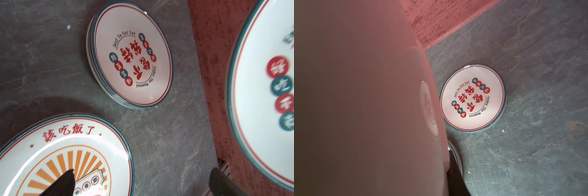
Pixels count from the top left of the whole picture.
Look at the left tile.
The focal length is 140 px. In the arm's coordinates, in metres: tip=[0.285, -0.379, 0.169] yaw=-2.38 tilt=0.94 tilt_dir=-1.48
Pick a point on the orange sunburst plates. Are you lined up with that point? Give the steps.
Orange sunburst plates: at (48, 167)
Going straight down, the gripper lands at: (79, 154)
Error right in the image ≈ -0.035 m
Error up in the image ≈ -0.011 m
Image right, in the arm's axes = (cos(yaw), sin(yaw)) = (cos(-2.38), sin(-2.38)) = (-0.724, -0.690)
Image up, in the arm's axes = (-sin(yaw), cos(yaw)) = (0.690, -0.724)
Move = error right * image right + error up * image up = -0.035 * (-0.724, -0.690) + (-0.011) * (0.690, -0.724) = (0.018, 0.032) m
Target = tip + move = (0.285, -0.379) + (0.018, 0.032) = (0.303, -0.347) m
Length of the move = sqrt(0.018^2 + 0.032^2) = 0.037 m
Lined up (within 0.02 m)? 0.037 >= 0.02, so no
